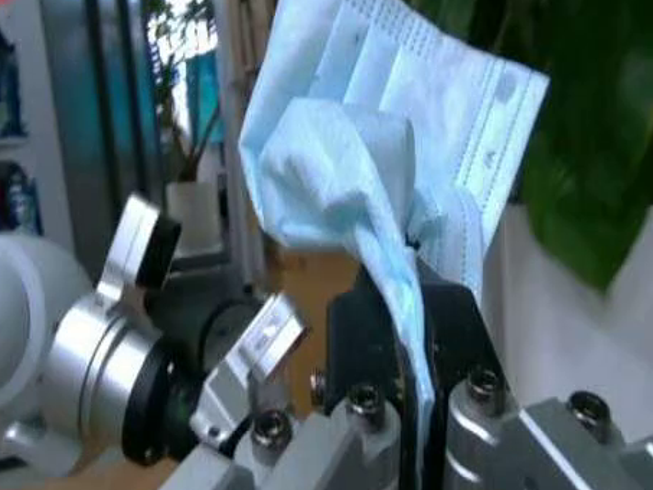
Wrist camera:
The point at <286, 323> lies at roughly 30.1 centimeters from the camera.
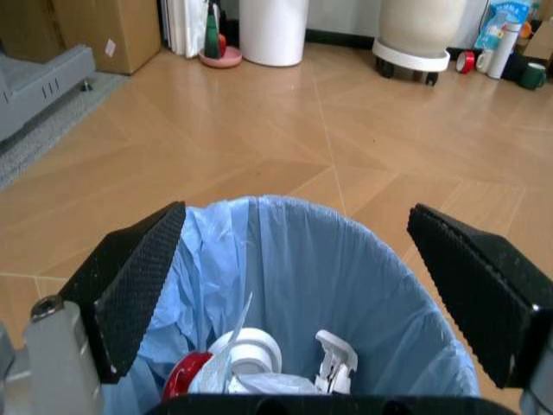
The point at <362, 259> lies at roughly 26.3 centimeters from the camera.
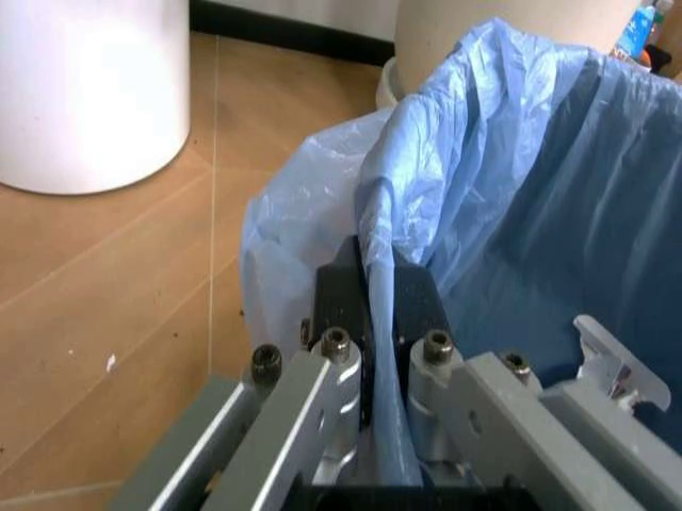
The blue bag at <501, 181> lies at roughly 17.9 centimeters from the camera.
